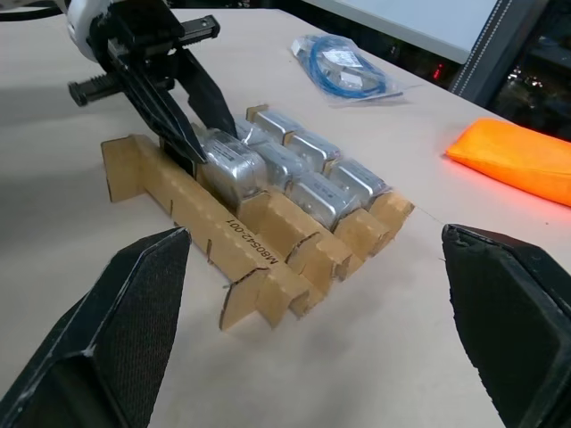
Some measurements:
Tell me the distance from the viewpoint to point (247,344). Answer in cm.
20.4
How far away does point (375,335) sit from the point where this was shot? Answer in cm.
22.6
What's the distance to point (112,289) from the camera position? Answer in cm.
6.5
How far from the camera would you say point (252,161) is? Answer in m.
0.230
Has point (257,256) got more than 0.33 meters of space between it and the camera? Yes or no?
no
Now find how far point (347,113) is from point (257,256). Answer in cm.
32.6
